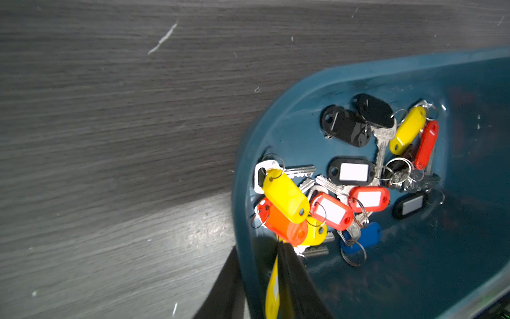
> Is the fingertip distance to the keys at 331,209 shorter than 20 centimetres?
yes
